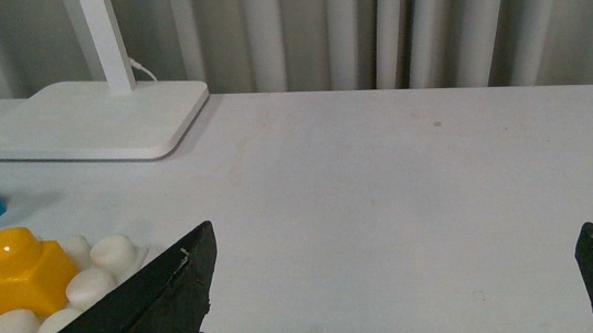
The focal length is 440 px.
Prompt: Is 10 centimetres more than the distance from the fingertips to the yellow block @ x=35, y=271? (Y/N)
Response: N

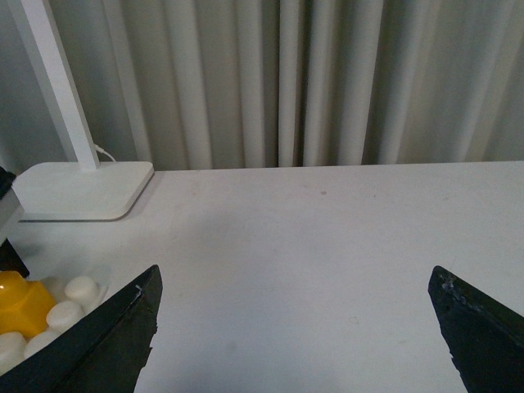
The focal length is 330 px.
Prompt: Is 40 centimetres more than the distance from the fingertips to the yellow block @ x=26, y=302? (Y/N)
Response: Y

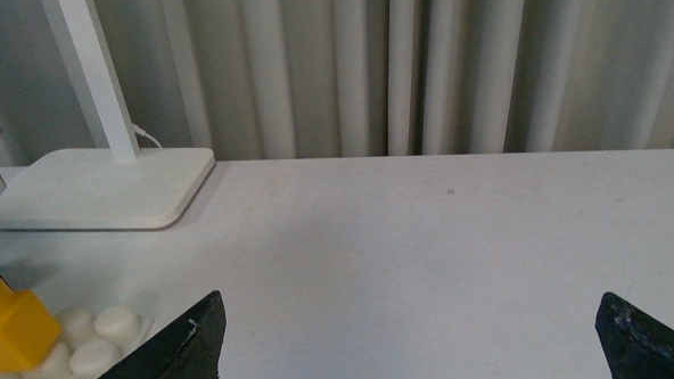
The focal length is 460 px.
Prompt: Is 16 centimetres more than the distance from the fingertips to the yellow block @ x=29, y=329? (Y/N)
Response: N

